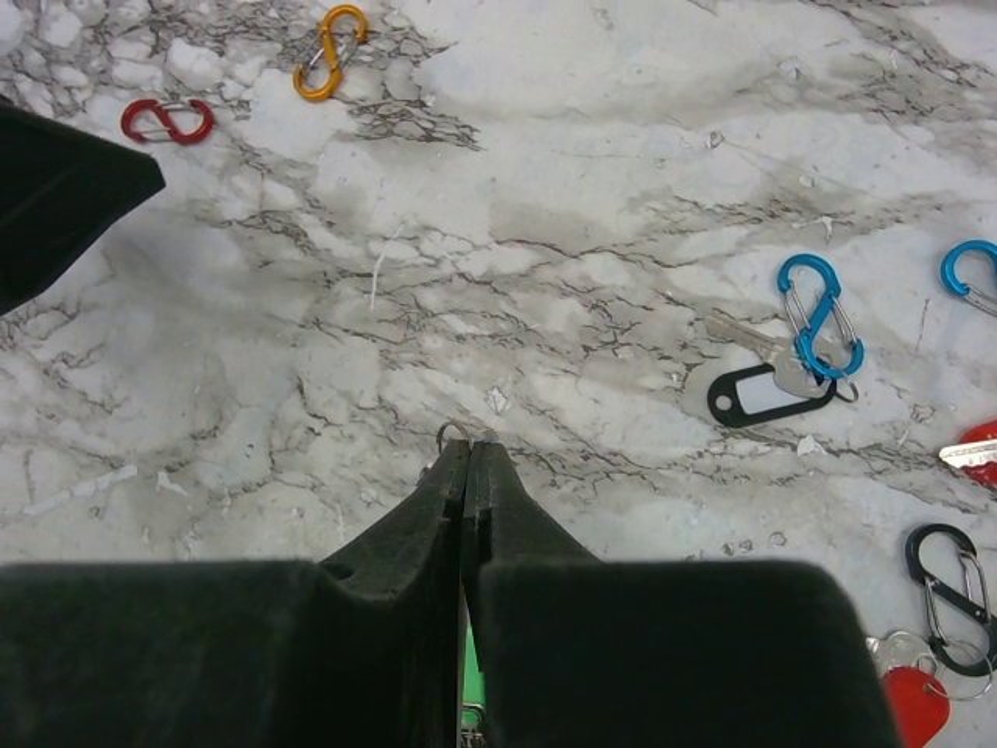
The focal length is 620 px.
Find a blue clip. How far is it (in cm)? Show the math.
Position in the image: (807, 326)
Opposite edges: (795, 255), (841, 378)
Span in pixels = √((841 − 795)² + (378 − 255)²) = 131 px
Real span ≈ 5.1 cm
Distance from the camera = focal length × real span / span in pixels = 620 × 5.1 / 131 = 24.1 cm
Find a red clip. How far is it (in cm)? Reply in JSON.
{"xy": [147, 105], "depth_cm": 31.4}
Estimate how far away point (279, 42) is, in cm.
31.0
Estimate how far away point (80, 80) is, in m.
0.33
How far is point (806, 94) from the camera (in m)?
0.26
